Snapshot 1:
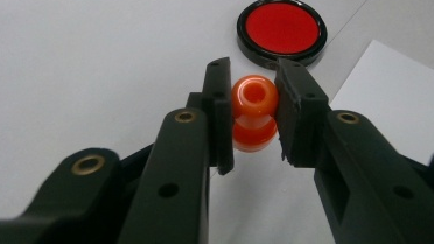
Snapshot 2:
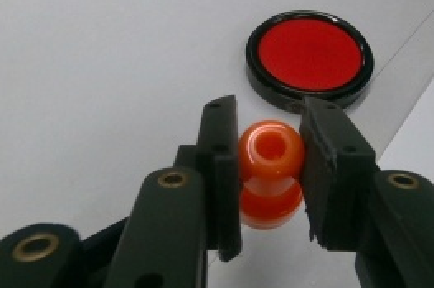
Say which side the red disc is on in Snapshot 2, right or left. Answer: Right.
